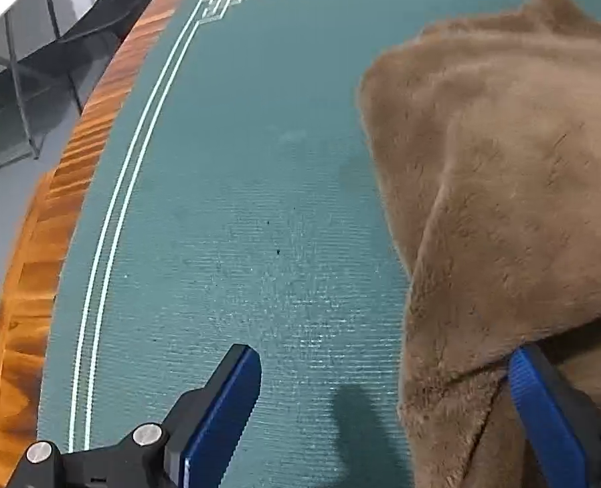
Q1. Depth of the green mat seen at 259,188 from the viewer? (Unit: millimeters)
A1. Estimated at 215 millimeters.

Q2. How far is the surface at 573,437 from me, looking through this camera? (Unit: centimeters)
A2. It's 6.1 centimeters away.

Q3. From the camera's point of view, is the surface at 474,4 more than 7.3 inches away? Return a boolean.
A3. true

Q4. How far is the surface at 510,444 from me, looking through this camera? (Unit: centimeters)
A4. About 10.5 centimeters from the camera.

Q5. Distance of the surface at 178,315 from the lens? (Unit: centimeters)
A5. It's about 18.8 centimeters away.

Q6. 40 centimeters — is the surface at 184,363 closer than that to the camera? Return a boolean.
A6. true

